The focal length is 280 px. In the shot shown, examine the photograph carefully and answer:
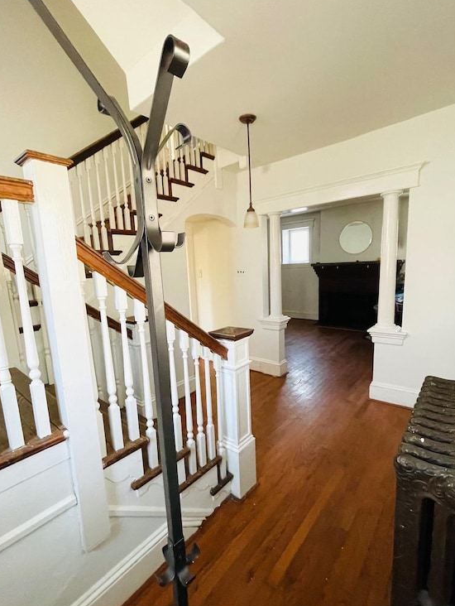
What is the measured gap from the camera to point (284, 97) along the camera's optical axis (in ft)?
6.77

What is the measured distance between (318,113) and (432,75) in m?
0.73

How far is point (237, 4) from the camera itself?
1370 millimetres

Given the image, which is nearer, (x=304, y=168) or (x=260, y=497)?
(x=260, y=497)

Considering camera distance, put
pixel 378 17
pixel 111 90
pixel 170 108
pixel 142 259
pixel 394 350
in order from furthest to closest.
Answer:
pixel 111 90 > pixel 394 350 > pixel 170 108 > pixel 378 17 > pixel 142 259

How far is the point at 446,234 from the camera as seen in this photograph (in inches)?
94.4

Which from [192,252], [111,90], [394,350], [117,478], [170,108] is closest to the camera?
[117,478]

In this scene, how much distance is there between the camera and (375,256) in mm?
5591

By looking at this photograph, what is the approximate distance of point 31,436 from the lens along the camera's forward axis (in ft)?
3.36

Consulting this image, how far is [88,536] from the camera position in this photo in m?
1.08

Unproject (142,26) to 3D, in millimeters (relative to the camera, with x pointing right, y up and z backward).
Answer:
(-489, 1593, -1721)

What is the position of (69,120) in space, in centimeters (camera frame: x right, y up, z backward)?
(-169, 195, -316)

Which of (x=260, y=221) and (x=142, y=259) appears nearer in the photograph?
(x=142, y=259)

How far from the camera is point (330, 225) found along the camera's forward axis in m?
6.12

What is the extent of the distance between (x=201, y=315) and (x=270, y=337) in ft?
5.36

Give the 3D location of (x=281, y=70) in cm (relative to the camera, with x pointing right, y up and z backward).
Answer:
(33, 141, -180)

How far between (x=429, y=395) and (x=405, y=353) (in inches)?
70.4

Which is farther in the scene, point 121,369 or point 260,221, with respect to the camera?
point 260,221

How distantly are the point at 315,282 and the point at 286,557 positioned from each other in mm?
5727

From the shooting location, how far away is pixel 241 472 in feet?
5.55

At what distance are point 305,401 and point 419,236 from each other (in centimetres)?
187

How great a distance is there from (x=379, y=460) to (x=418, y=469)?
155 cm

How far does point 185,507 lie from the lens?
1.50 m
